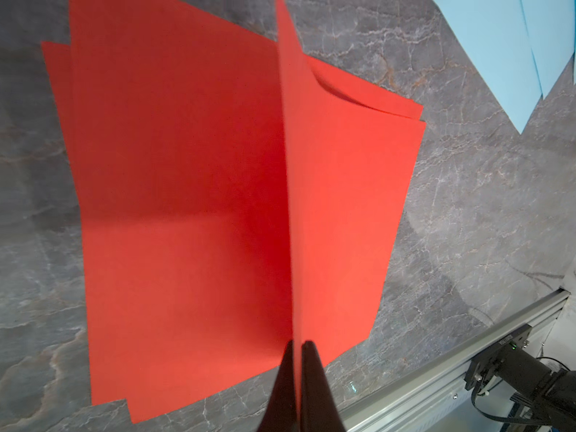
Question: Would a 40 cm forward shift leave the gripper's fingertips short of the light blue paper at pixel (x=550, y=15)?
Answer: no

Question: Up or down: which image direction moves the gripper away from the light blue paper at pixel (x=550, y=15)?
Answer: down

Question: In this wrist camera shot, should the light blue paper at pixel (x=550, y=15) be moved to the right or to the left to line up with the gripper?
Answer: left

